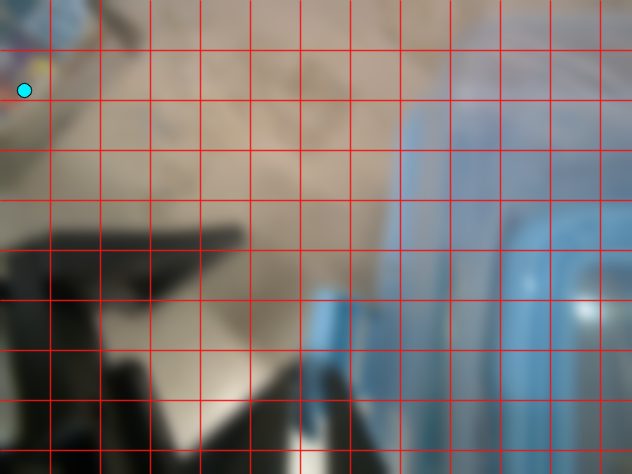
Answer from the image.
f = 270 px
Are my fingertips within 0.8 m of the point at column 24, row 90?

Yes.

